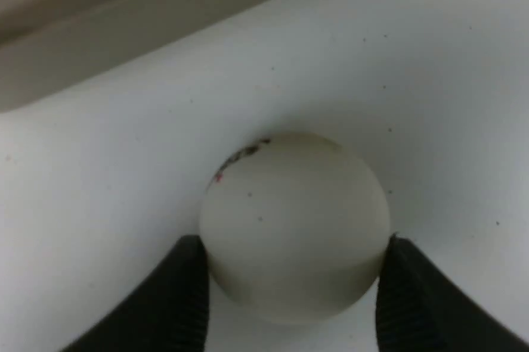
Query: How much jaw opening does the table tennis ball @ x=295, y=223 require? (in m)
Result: To grasp the table tennis ball @ x=295, y=223, the gripper must open about 0.04 m.
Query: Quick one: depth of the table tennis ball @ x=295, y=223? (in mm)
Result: The table tennis ball @ x=295, y=223 has a depth from the camera of 105 mm.
